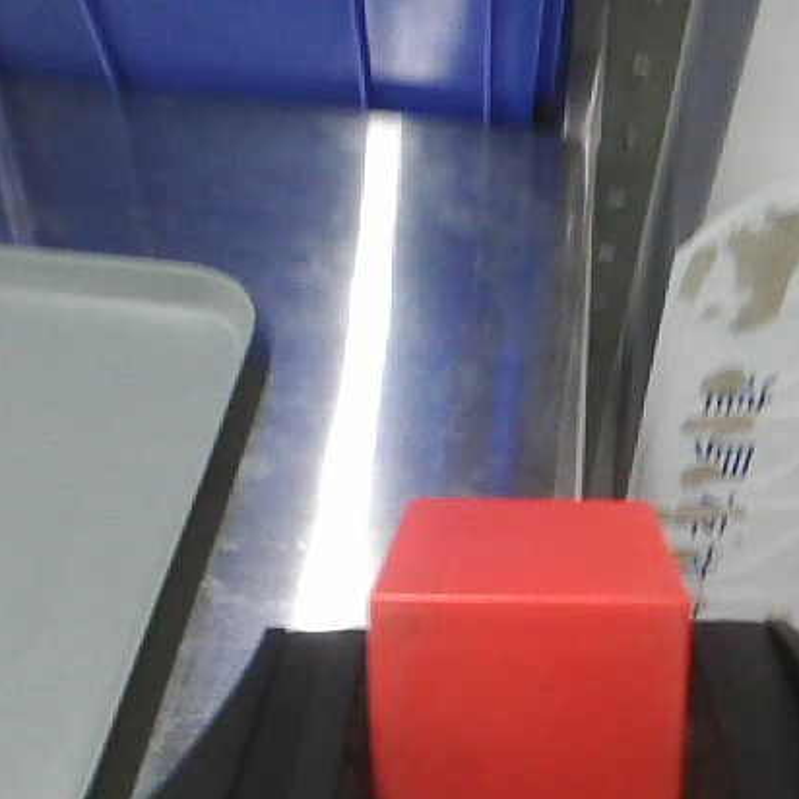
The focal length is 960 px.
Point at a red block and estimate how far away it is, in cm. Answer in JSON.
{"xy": [530, 637], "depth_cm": 9.8}
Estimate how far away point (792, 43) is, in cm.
68.0
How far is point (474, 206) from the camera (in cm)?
45.8
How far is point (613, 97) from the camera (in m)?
0.621
